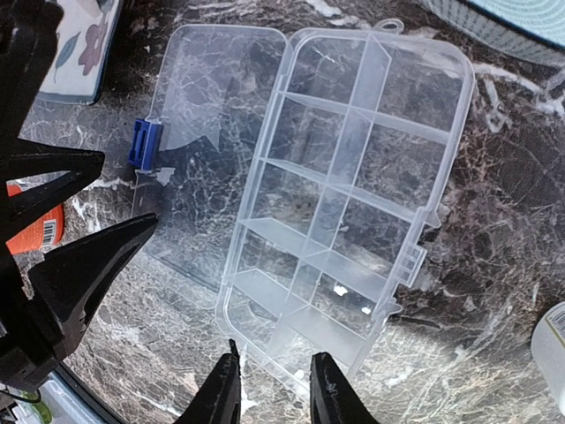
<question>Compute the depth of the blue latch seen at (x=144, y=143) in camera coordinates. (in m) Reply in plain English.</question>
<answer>Looks like 0.141 m.</answer>
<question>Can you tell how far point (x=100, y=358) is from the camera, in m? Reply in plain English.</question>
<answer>It's 0.214 m away.</answer>
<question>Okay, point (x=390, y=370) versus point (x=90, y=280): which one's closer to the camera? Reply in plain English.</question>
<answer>Point (x=90, y=280) is closer.</answer>
